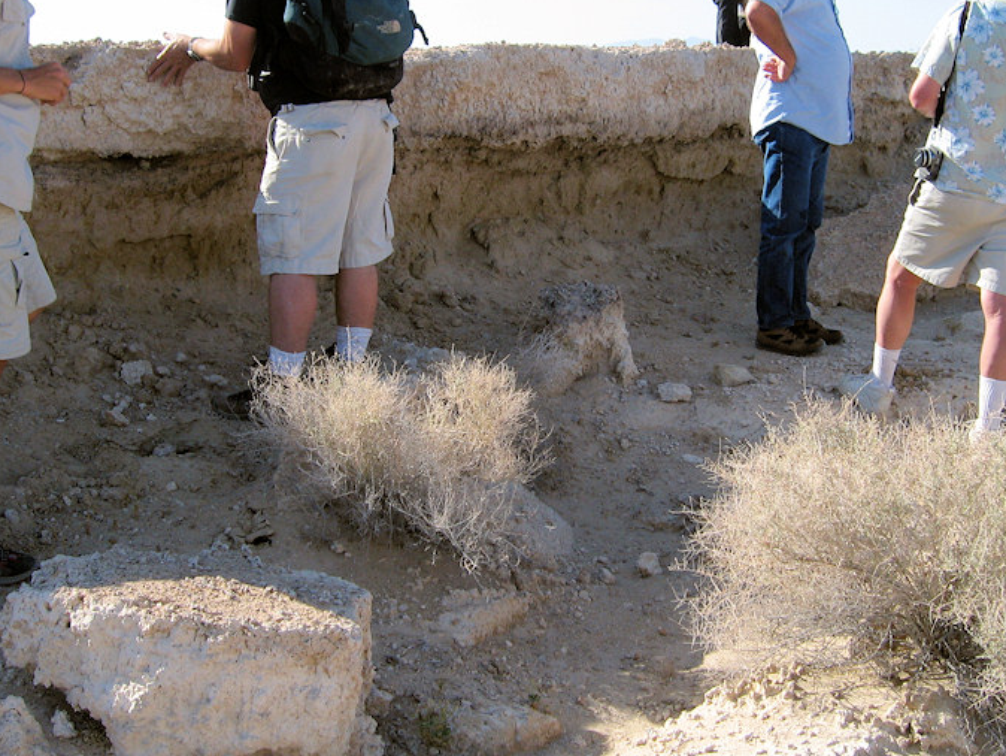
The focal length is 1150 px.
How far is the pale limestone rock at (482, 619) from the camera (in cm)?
335.2
